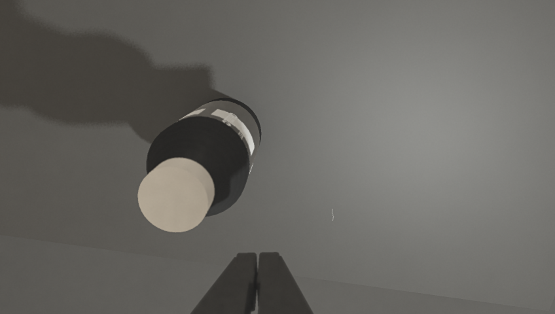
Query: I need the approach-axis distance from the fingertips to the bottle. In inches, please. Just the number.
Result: 1.5
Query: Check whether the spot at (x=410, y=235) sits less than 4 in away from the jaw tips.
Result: Nope
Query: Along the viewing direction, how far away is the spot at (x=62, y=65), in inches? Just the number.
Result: 10.5
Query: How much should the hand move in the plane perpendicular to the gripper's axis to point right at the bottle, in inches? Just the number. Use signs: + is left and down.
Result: +1.1, -1.0
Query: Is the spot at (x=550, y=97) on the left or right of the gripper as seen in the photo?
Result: right
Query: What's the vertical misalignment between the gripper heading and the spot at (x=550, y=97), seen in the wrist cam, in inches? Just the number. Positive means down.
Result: -1.6
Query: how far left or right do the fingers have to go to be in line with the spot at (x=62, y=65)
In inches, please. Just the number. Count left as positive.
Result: +6.0
